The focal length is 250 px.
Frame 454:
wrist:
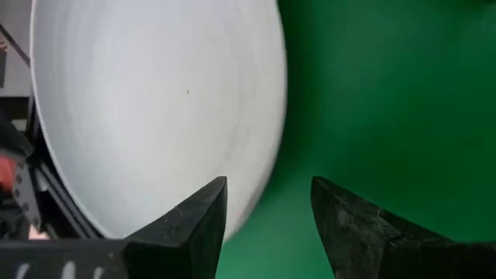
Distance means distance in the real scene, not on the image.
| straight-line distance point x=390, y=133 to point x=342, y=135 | 2 centimetres |
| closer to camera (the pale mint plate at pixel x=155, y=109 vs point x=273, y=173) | Point x=273, y=173 |
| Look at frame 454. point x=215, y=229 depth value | 8 centimetres |
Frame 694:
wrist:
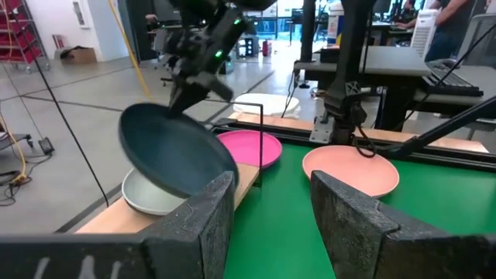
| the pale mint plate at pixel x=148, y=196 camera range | 46 centimetres |
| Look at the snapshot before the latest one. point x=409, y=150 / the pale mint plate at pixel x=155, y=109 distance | 16 centimetres |
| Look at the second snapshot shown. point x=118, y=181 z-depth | 199 centimetres |
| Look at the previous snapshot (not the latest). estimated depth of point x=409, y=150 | 11 centimetres |
